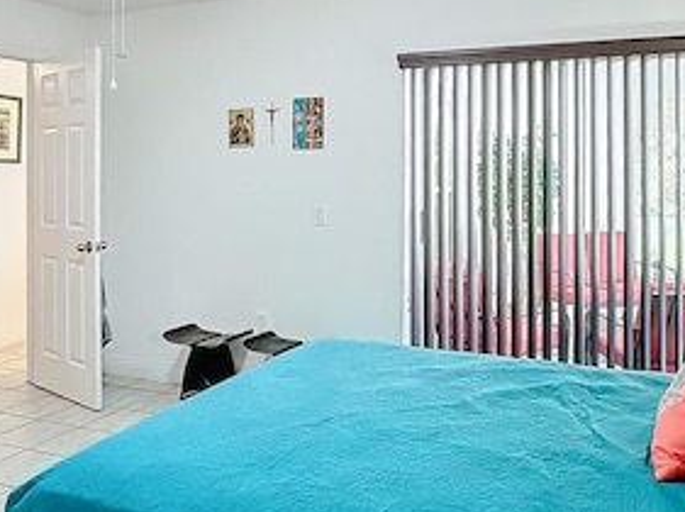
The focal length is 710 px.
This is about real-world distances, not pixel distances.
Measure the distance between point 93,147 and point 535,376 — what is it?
3.10 meters

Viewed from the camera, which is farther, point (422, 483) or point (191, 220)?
point (191, 220)

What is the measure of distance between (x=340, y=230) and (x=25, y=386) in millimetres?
2418

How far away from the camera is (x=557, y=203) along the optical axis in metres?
3.76

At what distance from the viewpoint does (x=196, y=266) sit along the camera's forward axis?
5007mm

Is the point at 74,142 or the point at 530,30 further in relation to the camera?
the point at 74,142

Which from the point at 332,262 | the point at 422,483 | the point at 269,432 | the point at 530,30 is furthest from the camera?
the point at 332,262

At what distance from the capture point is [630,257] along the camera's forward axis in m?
3.61

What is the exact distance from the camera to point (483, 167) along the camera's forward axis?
3959 millimetres

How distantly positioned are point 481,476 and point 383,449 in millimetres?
273

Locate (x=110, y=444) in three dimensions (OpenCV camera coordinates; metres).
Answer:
(-0.56, 0.46, 1.87)

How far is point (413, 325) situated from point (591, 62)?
1.83 metres

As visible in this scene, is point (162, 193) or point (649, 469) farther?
point (162, 193)

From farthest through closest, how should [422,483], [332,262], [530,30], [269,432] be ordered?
1. [332,262]
2. [530,30]
3. [269,432]
4. [422,483]

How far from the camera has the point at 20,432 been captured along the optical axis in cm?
420

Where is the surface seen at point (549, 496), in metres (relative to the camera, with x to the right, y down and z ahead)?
(0.43, 0.49, 1.48)

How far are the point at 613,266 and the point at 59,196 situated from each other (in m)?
3.40

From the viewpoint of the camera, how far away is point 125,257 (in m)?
5.30

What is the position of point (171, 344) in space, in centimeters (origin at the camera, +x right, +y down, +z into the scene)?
(-116, 59, 517)

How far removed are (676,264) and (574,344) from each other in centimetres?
69

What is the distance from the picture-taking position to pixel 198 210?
4.97m

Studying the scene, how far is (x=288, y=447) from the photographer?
1.81 metres

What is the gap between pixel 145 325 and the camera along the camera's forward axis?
17.2ft
